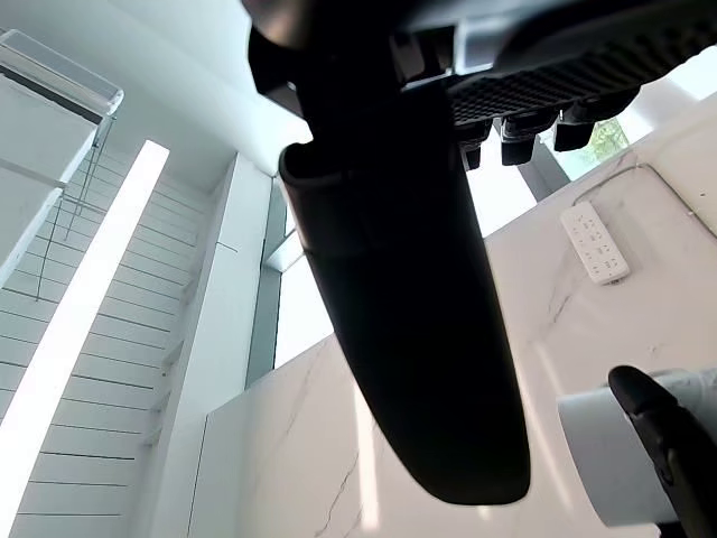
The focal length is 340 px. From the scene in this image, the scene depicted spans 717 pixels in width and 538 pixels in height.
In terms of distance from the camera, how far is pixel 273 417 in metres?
1.135

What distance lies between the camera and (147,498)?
4.485ft

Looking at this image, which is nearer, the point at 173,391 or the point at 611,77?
the point at 611,77

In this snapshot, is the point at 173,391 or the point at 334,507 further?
the point at 173,391

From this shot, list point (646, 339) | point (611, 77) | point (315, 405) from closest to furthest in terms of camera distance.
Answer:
point (611, 77), point (646, 339), point (315, 405)

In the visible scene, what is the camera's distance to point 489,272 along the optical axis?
49 mm

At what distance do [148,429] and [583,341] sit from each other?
1867mm

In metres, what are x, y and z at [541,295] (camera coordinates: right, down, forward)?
(0.325, 0.042, 0.630)

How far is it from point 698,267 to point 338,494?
2.707 feet

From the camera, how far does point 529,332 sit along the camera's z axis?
622 mm

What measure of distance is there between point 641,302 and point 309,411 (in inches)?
33.12

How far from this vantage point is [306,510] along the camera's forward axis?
2.834 feet

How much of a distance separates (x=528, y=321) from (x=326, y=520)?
66.0 cm

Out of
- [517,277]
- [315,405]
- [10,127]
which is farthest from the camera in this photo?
[10,127]

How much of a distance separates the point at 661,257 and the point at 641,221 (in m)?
0.074

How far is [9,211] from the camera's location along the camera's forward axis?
56.43 inches

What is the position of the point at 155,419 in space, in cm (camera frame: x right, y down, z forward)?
(-103.1, 71.7, 165.2)

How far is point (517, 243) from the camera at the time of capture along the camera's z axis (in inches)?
27.89

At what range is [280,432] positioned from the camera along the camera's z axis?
3.518 ft

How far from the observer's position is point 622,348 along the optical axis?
511 mm

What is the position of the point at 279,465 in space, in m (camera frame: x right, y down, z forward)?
(-0.259, 0.575, 1.011)

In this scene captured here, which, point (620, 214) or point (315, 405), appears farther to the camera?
point (315, 405)

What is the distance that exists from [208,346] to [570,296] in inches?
64.40
